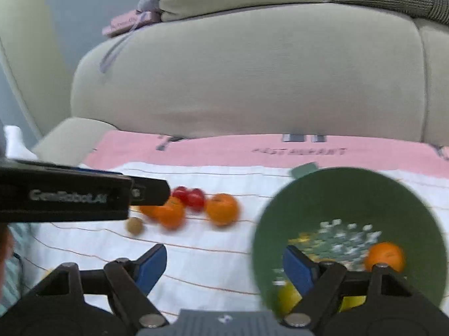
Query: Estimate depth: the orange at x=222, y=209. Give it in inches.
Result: 12.5 inches
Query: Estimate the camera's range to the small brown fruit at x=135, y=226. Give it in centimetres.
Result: 34.4 centimetres
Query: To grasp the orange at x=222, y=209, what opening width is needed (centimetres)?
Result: 4.6 centimetres
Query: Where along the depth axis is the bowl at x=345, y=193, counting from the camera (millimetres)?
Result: 265 millimetres
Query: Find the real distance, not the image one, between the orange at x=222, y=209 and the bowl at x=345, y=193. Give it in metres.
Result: 0.154 metres
